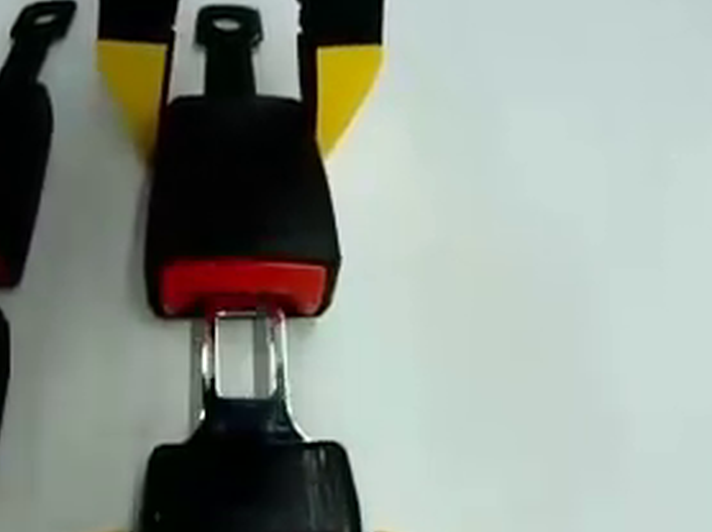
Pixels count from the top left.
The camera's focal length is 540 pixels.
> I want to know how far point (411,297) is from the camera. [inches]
Roughly 6.9 in.
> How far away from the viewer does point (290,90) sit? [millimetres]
Roughly 212 mm.
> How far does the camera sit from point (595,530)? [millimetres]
Roughly 151 mm.
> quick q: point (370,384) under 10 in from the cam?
Yes.
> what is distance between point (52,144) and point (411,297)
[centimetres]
Roughly 13.9 cm.
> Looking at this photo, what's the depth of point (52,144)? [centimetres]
Roughly 17.4 cm.
